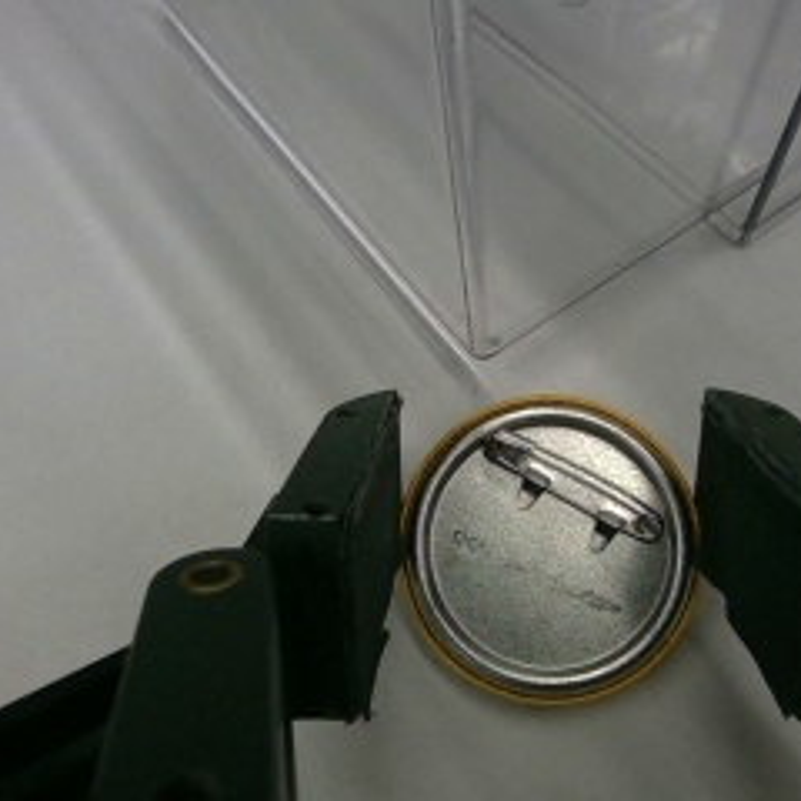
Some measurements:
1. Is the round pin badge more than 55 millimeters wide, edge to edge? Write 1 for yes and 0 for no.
0
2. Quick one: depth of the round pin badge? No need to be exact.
94 millimeters
